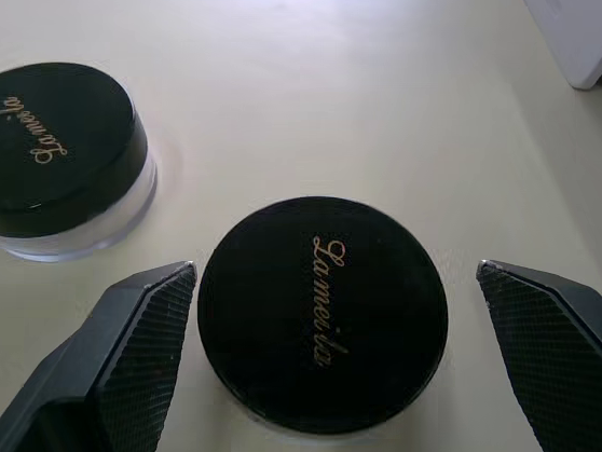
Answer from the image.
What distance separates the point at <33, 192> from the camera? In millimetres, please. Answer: Estimated at 105 mm.
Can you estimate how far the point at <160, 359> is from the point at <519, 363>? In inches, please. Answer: ~3 in
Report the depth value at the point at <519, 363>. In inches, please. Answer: It's 3 in away.
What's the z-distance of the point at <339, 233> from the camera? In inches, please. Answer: I'd say 4 in.
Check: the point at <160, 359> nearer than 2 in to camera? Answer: no
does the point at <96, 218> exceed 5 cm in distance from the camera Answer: yes
